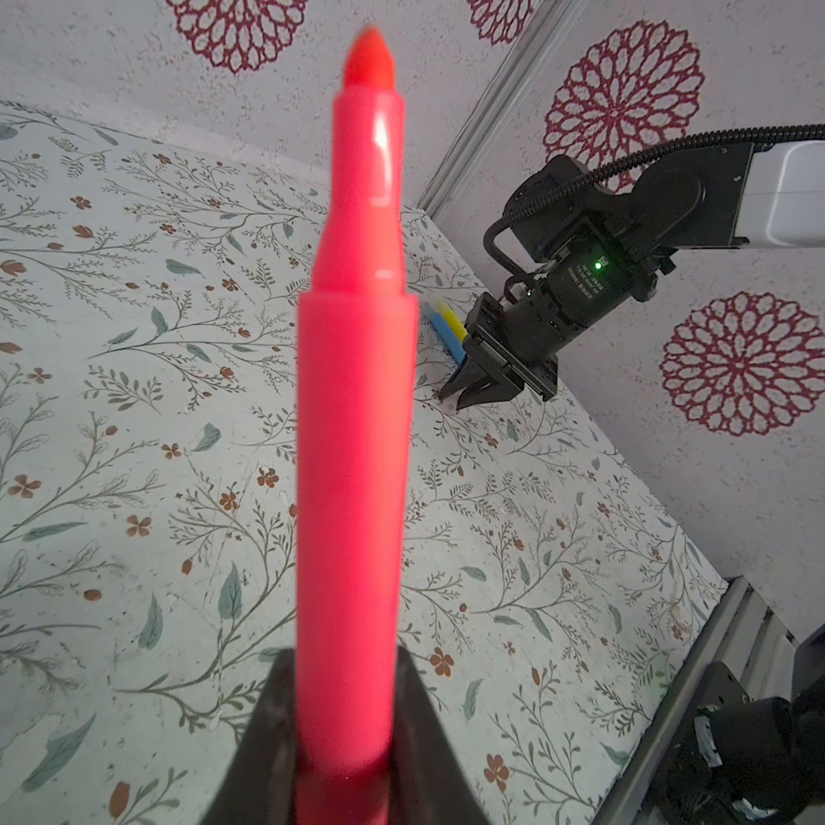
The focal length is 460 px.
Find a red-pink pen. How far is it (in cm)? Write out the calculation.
Position in the image: (359, 307)
Opposite edges: (298, 425), (409, 427)
Size in pixels = sqrt((409 - 298)^2 + (427 - 425)^2) = 111 px
True size: about 1.4 cm
Distance from the camera = focal length * true size / size in pixels = 460 * 1.4 / 111 = 5.8 cm
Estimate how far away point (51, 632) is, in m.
0.222
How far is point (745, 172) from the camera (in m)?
0.292
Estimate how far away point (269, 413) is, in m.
0.374
